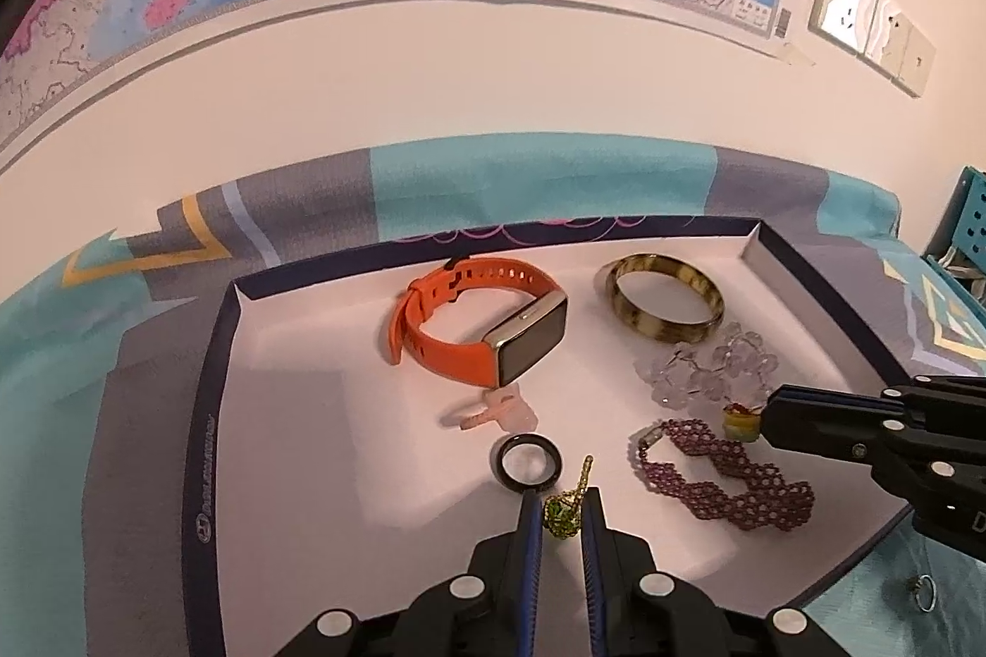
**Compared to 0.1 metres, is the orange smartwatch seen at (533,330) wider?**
No

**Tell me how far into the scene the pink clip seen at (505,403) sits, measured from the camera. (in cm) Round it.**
Approximately 16 centimetres

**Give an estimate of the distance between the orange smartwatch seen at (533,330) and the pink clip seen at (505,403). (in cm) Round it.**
Approximately 3 centimetres

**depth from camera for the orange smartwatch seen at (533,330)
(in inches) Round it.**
Approximately 6 inches

